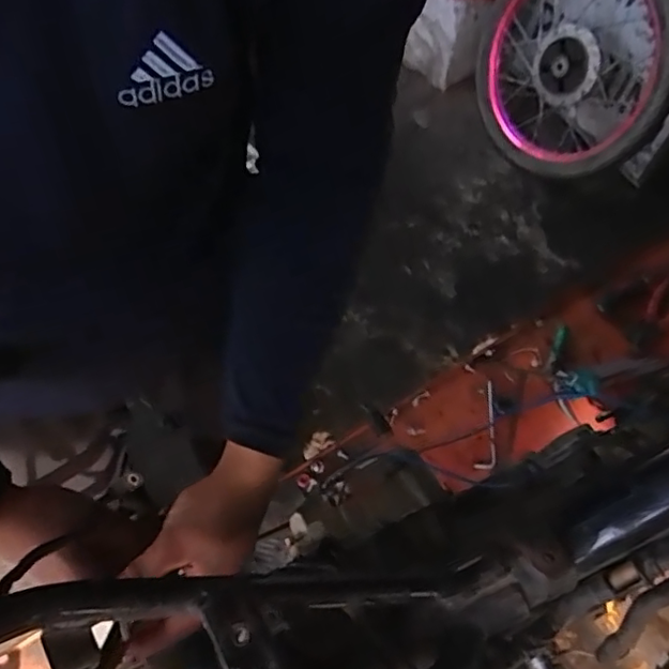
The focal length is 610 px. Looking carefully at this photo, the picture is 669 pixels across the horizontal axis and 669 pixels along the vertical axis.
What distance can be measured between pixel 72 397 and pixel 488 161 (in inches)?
58.67

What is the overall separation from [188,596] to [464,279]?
1381mm

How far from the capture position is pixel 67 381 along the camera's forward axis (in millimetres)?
510

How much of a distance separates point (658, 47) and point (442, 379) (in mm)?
975

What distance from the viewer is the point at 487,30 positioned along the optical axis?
1.66 m

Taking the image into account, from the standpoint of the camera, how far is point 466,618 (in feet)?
1.29

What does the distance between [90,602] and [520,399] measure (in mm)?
780

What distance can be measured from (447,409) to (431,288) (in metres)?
0.62

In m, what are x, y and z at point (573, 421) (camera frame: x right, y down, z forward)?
(0.374, 0.137, 0.955)

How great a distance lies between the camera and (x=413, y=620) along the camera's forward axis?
395mm

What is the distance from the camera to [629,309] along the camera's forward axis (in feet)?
3.60

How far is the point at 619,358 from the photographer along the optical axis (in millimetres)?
1022

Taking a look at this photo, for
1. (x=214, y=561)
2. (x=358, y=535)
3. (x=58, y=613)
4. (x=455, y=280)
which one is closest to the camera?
(x=58, y=613)

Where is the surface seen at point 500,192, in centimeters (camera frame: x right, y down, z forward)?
(44.4, -37.6, 168.9)

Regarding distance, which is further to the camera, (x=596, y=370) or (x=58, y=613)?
(x=596, y=370)

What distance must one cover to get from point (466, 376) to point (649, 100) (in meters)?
0.92

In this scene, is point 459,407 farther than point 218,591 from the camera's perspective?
Yes

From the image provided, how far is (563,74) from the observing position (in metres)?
1.53

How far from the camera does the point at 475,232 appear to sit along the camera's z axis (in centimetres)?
168.4

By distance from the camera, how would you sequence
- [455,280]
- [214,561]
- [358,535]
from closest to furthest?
1. [214,561]
2. [358,535]
3. [455,280]

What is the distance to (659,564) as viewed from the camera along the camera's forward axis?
0.38m

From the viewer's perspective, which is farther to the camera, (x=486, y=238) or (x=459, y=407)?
(x=486, y=238)

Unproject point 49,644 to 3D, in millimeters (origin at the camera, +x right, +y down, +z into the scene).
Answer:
(-150, 163, 309)
